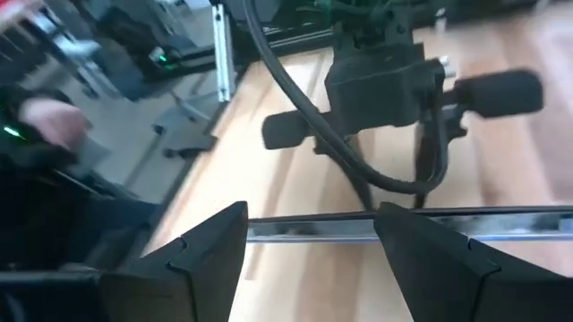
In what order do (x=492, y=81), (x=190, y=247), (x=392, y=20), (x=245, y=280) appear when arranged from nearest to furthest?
(x=190, y=247) < (x=392, y=20) < (x=492, y=81) < (x=245, y=280)

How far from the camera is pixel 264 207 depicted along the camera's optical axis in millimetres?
252

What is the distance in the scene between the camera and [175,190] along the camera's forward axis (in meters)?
0.302

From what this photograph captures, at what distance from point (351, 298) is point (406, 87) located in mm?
133

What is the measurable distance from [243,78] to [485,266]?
14.62 inches

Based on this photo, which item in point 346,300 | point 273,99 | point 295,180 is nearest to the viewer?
point 346,300

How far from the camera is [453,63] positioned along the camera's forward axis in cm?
28.1

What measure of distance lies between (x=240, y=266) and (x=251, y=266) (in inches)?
5.41

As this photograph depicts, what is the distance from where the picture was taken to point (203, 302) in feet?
0.217

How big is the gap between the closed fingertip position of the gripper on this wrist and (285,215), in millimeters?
134

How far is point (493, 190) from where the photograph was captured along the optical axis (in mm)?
197

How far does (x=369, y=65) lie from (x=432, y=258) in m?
0.094

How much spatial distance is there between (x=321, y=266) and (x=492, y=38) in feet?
0.907

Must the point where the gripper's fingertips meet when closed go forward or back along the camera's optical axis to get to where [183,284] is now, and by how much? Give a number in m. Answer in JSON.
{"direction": "back", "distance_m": 0.053}

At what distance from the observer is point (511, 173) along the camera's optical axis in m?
0.201

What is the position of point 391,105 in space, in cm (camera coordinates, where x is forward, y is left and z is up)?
(13.8, -4.9, 2.7)

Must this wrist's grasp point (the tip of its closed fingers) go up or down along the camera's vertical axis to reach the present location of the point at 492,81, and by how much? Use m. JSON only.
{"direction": "up", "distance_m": 0.063}

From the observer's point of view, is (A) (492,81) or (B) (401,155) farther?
(B) (401,155)

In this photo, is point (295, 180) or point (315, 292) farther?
point (295, 180)

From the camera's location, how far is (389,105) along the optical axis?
0.453ft

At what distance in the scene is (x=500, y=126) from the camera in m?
0.225

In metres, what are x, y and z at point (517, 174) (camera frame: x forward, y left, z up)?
(0.198, -0.158, -0.008)

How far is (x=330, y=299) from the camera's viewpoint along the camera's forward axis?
19.0cm

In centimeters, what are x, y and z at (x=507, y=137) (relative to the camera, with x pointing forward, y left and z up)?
(21.8, -16.6, 1.9)

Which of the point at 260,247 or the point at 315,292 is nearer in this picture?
the point at 315,292

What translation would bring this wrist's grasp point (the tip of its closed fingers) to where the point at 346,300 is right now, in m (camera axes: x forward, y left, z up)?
(0.077, -0.027, -0.070)
